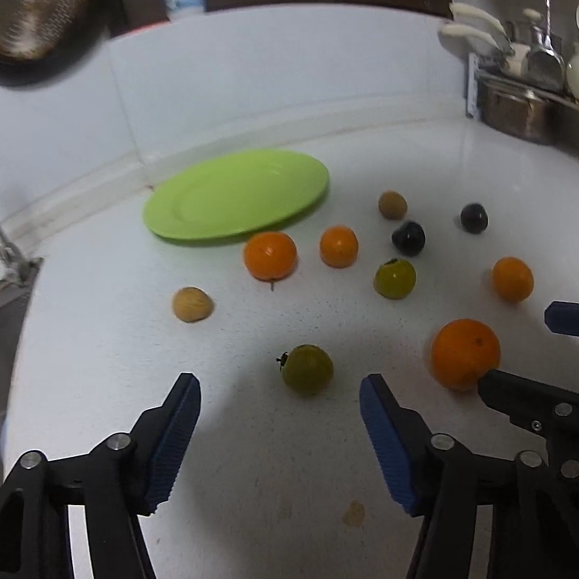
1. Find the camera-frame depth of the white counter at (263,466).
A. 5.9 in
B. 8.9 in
A.
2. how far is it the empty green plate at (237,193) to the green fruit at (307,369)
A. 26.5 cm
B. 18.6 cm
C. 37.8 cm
A.
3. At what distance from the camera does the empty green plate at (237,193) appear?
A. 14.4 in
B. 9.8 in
A.
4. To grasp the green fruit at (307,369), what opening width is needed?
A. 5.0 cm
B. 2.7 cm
B.
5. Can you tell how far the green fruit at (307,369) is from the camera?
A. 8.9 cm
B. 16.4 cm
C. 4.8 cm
B.
